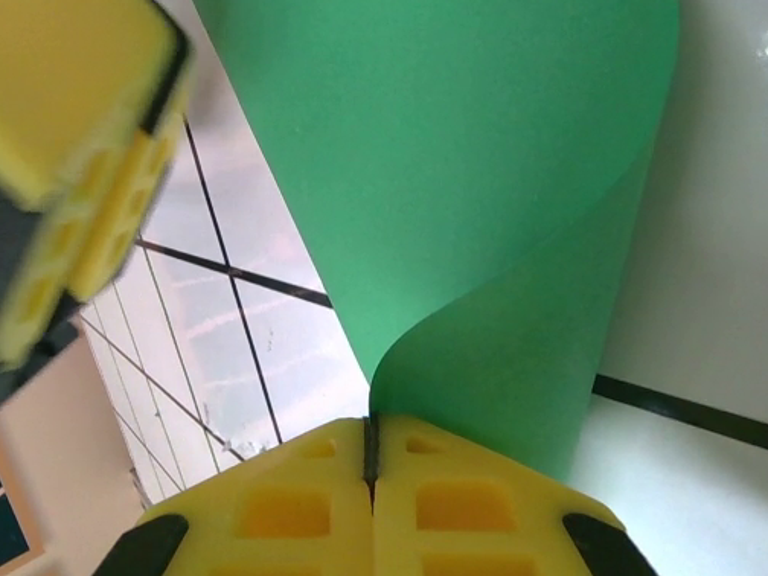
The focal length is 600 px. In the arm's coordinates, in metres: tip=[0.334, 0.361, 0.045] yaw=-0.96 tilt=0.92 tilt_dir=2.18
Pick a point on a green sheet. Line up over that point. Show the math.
Green sheet: at (442, 31)
Where the gripper would land: (506, 370)
Gap right in the image ≈ -0.017 m
Gap up in the image ≈ 0.058 m
Image right, in the arm's axes = (cos(yaw), sin(yaw)) = (cos(-0.96), sin(-0.96)) = (0.574, -0.819)
Image up, in the arm's axes = (-sin(yaw), cos(yaw)) = (0.819, 0.574)
Move = gap right × image right + gap up × image up = -0.017 × (0.574, -0.819) + 0.058 × (0.819, 0.574) = (0.038, 0.047) m
New position = tip + move = (0.334, 0.361) + (0.038, 0.047) = (0.372, 0.408) m
Length of the move = √(0.038² + 0.047²) = 0.060 m
Lined up to begin with (within 0.02 m)? 0.060 ≥ 0.02, so no
